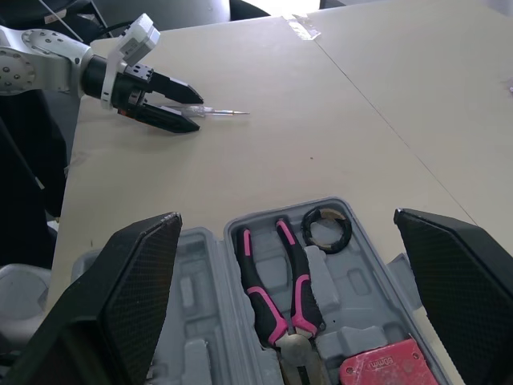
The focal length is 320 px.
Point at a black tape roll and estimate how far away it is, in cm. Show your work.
Pixel: (316, 214)
Opposite edges: (303, 219), (348, 239)
Size in pixels = √((348 - 303)² + (239 - 219)²) = 49 px
True size ≈ 4.5 cm
Depth = focal length · true size / size in pixels = 320 · 4.5 / 49 = 29.4 cm
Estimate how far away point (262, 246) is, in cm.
28.7
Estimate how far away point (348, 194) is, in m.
0.339
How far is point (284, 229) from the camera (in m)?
0.282
